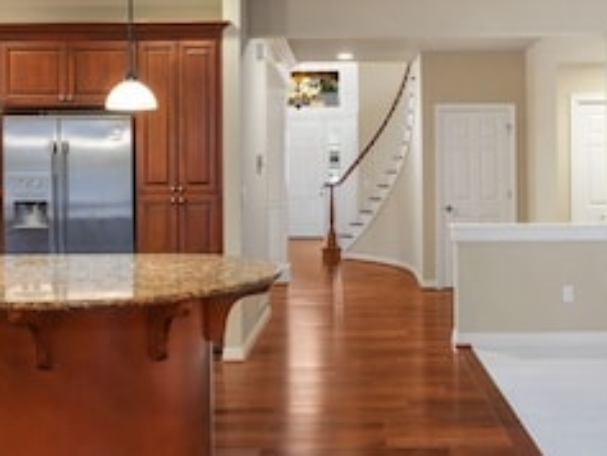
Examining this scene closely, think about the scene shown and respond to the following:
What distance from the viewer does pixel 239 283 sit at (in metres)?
2.71

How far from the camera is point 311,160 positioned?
1388cm

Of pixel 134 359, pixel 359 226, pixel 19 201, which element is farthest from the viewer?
pixel 359 226

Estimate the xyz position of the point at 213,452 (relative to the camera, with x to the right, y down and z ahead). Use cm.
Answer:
(-39, 100, 346)

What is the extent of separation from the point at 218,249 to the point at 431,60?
4053 millimetres

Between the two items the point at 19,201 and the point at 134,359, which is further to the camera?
the point at 19,201

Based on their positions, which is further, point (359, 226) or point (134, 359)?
point (359, 226)

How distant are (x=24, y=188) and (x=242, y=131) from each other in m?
1.52

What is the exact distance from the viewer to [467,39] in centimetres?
554

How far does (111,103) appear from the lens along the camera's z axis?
340 centimetres

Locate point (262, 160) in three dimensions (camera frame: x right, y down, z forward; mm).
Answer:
(-330, -598, 6292)

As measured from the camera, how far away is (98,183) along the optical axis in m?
5.14

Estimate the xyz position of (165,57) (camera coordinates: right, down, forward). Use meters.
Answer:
(-0.94, -1.19, 5.08)

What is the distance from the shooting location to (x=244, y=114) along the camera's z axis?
535cm

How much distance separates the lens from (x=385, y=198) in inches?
410

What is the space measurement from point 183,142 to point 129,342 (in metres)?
2.55

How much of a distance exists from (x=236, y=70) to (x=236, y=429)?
2.46 metres

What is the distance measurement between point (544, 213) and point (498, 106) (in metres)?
1.33

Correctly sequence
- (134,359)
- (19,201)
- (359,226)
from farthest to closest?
1. (359,226)
2. (19,201)
3. (134,359)

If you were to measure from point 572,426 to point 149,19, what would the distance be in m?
4.04

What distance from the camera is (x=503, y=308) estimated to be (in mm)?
5531

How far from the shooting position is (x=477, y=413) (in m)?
4.00
